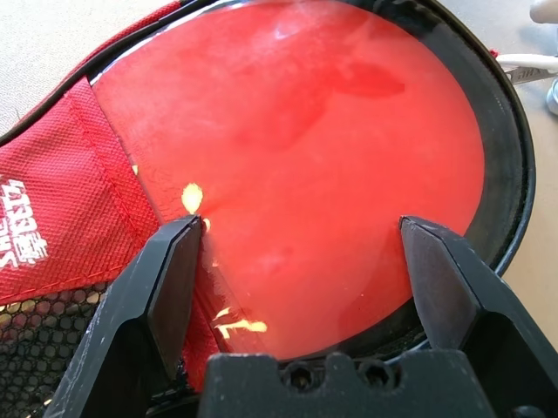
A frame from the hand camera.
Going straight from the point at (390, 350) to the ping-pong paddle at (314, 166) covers 0.07 meters.
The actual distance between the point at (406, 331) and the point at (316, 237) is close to 0.04 meters.
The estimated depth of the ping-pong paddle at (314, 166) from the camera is 0.13 meters.
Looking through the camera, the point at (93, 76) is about 0.14 meters away.
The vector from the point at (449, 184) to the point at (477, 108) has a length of 0.04 meters.
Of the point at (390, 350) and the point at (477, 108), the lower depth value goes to the point at (390, 350).
